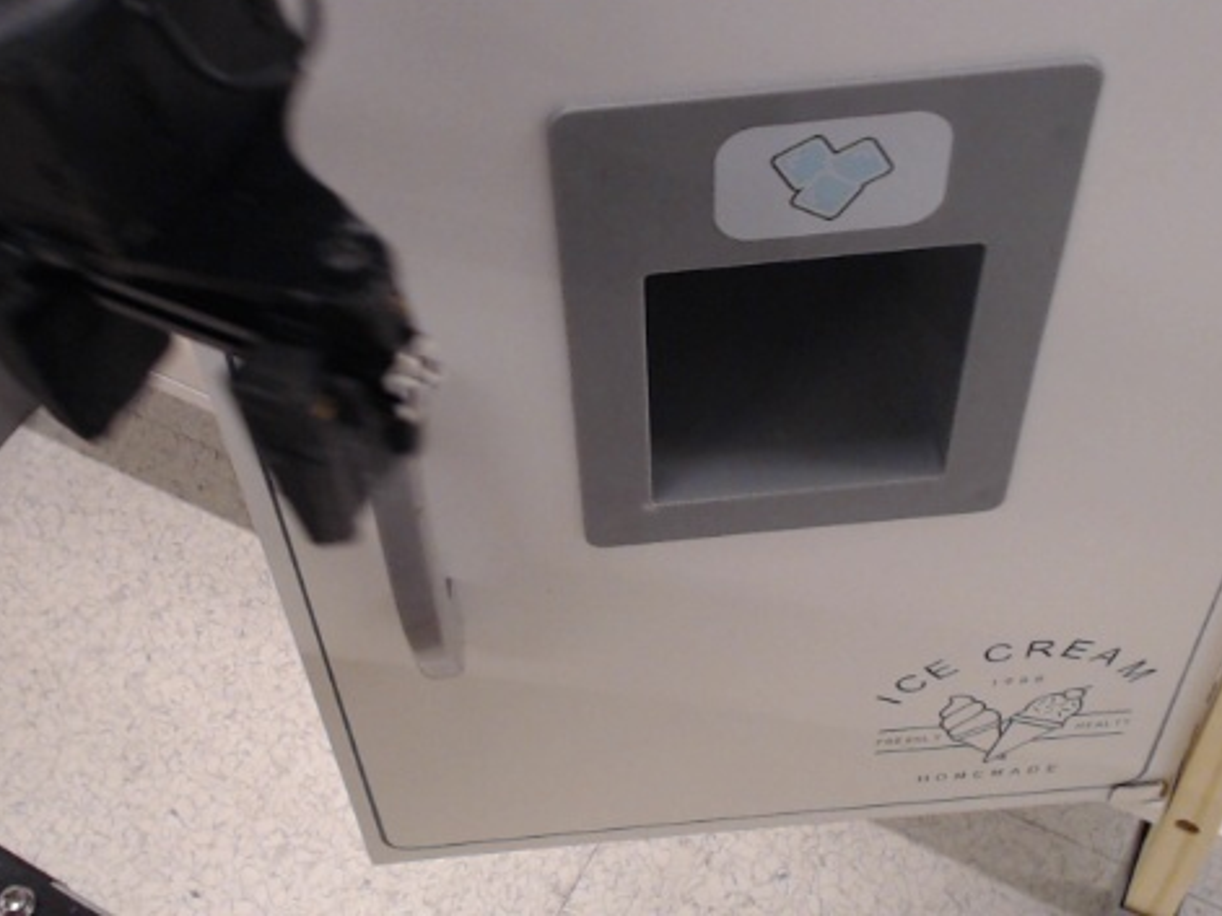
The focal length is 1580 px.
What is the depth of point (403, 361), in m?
0.231
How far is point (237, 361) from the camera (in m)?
0.228
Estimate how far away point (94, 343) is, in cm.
28.4
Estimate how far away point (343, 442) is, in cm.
25.8
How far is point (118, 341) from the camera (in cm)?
28.9
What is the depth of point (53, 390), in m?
0.278
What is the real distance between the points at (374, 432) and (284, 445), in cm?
2.8
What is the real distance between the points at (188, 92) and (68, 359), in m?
0.074
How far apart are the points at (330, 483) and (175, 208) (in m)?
0.050
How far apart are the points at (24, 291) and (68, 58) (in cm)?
7.2
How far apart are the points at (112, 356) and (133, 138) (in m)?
0.080
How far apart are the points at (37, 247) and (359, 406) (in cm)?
5.2
